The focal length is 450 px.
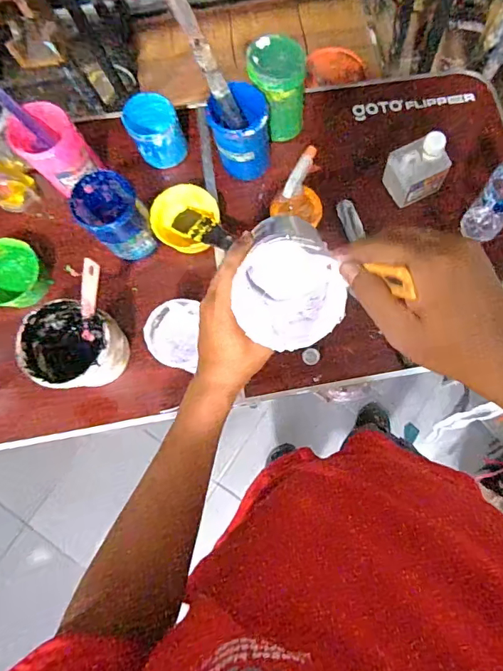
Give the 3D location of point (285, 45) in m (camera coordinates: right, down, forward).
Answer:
(0.059, -0.474, 0.710)

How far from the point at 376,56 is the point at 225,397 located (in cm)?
151.0

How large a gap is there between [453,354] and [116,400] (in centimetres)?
66.9

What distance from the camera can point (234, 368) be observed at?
44.8 cm

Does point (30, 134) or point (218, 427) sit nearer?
point (218, 427)

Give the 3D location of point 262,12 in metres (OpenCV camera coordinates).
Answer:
(0.043, -1.104, 1.485)

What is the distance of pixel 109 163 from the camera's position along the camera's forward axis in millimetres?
904

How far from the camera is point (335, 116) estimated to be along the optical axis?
95.4 centimetres

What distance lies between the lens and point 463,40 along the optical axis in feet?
4.363

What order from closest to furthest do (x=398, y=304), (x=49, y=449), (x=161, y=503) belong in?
(x=398, y=304) → (x=161, y=503) → (x=49, y=449)

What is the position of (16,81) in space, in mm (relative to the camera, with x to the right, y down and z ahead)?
(-494, -550, 1020)

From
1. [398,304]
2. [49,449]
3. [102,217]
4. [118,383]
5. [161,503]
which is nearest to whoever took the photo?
[398,304]

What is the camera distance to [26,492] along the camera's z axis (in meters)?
1.414

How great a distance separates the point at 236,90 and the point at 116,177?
0.240 m

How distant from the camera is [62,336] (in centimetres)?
75.7

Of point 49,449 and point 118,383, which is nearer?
point 118,383

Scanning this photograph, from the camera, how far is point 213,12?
4.901 ft

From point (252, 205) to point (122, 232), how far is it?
25.2 cm

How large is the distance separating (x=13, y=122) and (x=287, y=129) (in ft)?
1.461

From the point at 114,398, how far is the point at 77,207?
321mm

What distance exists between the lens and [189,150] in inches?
35.11

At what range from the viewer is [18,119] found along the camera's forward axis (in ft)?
2.458

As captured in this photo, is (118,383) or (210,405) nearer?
(210,405)
